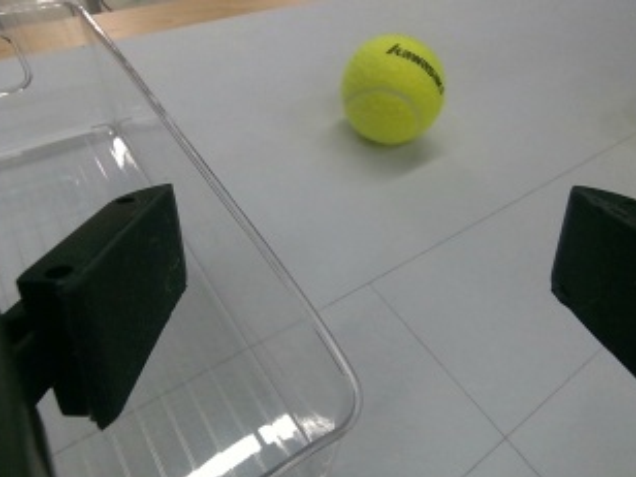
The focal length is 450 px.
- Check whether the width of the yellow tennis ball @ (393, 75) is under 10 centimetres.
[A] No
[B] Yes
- B
